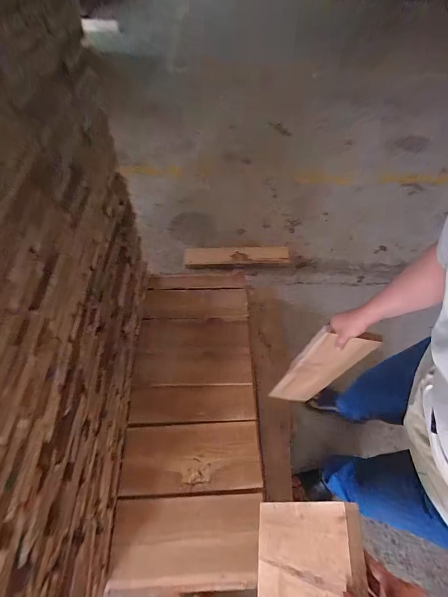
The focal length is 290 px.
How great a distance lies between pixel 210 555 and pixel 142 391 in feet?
1.847

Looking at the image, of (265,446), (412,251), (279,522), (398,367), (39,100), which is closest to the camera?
(39,100)

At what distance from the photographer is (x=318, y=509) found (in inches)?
21.54

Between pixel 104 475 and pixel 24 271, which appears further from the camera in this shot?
pixel 104 475

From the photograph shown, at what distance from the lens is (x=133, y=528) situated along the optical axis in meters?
0.893

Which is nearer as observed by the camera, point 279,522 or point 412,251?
point 279,522

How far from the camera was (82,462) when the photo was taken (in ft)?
2.277

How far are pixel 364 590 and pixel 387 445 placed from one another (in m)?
0.943

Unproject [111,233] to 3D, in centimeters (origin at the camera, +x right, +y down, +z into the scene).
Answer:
(-35.9, -20.9, 91.8)

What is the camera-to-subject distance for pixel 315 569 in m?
0.521

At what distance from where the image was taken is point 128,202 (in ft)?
3.337

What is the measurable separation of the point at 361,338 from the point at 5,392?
0.746 metres

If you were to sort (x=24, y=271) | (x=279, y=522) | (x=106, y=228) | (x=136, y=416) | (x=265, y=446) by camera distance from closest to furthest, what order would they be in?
(x=24, y=271)
(x=279, y=522)
(x=106, y=228)
(x=136, y=416)
(x=265, y=446)

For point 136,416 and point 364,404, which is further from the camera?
point 136,416

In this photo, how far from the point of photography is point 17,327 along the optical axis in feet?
1.596

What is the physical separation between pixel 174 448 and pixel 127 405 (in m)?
0.231

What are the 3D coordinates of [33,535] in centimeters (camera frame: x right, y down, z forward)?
(-34.9, 43.4, 52.6)

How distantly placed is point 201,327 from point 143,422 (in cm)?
45.7

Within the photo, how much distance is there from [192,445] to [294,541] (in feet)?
1.656

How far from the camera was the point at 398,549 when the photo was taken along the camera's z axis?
3.401 feet

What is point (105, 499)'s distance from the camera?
90.1 centimetres

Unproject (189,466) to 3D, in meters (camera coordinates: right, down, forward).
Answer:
(-0.122, 0.591, 1.011)

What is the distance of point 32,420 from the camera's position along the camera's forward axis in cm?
51.3
